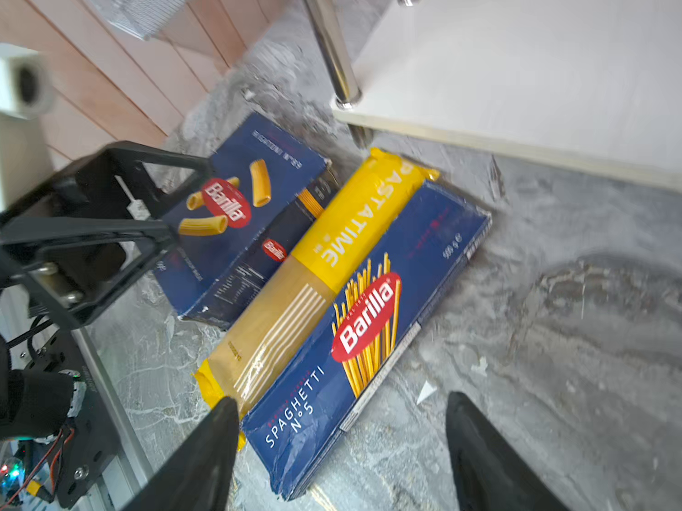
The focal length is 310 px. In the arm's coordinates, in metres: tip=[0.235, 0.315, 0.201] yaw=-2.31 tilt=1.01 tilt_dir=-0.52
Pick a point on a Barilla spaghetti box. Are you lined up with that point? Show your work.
Barilla spaghetti box: at (309, 408)
Where the gripper would land if lowered vertically: (411, 415)
Gap right in the picture: about -0.073 m
Gap up in the picture: about 0.005 m
Picture right, in the arm's axes = (cos(yaw), sin(yaw)) = (cos(-2.31), sin(-2.31)) = (-0.674, -0.739)
Picture up, in the arm's axes = (-sin(yaw), cos(yaw)) = (0.739, -0.674)
Move = gap right * picture right + gap up * picture up = -0.073 * (-0.674, -0.739) + 0.005 * (0.739, -0.674) = (0.053, 0.051) m
Target = tip + move = (0.235, 0.315) + (0.053, 0.051) = (0.288, 0.366) m
Length of the move = sqrt(0.053^2 + 0.051^2) = 0.074 m
Lined up (within 0.02 m)? 0.074 >= 0.02, so no
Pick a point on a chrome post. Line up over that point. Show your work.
Chrome post: at (318, 3)
Where the gripper would land if lowered vertically: (411, 415)
Gap right in the picture: about -0.018 m
Gap up in the picture: about 0.277 m
Picture right, in the arm's axes = (cos(yaw), sin(yaw)) = (cos(-2.31), sin(-2.31)) = (-0.674, -0.739)
Picture up, in the arm's axes = (-sin(yaw), cos(yaw)) = (0.739, -0.674)
Move = gap right * picture right + gap up * picture up = -0.018 * (-0.674, -0.739) + 0.277 * (0.739, -0.674) = (0.217, -0.173) m
Target = tip + move = (0.235, 0.315) + (0.217, -0.173) = (0.452, 0.142) m
Length of the move = sqrt(0.217^2 + (-0.173)^2) = 0.278 m
Lined up to begin with (within 0.02 m)? 0.278 >= 0.02, so no
